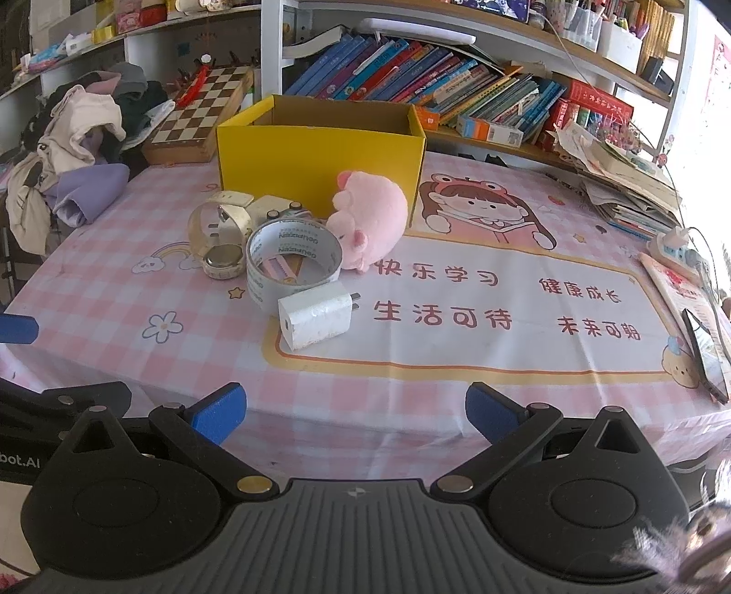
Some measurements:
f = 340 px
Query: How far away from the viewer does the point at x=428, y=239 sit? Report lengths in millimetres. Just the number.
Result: 395
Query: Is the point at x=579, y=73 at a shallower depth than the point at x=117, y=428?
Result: no
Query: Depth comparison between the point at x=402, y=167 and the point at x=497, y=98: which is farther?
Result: point at x=497, y=98
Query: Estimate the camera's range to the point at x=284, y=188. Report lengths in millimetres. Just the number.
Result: 382
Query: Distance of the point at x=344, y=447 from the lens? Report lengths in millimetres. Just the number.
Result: 239
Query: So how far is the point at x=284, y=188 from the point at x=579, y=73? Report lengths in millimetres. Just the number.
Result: 905
